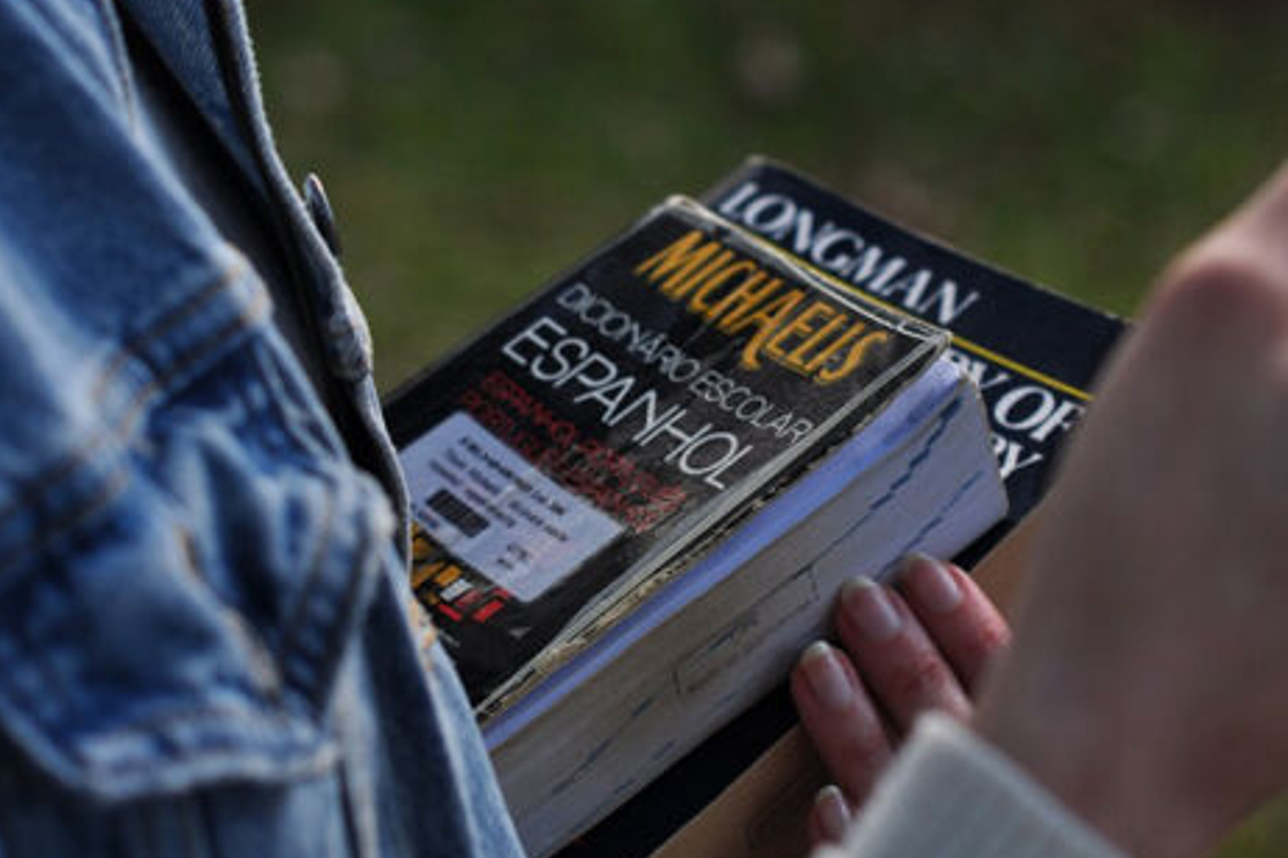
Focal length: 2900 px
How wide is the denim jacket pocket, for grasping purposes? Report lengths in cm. Around 9.9 cm.
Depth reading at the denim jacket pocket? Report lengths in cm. Around 59.4 cm.
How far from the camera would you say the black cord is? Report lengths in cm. Around 73.6 cm.
